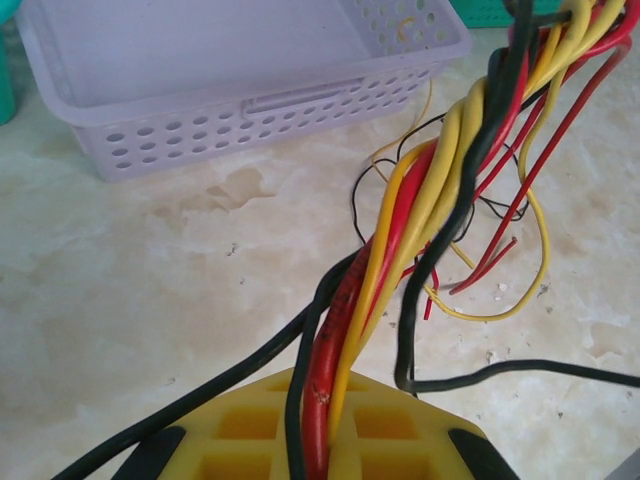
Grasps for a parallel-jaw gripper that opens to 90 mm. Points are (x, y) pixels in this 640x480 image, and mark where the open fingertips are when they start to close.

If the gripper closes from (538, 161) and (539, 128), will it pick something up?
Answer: No

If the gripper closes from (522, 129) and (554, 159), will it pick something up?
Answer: Yes

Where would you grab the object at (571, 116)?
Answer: [[506, 164], [533, 186]]

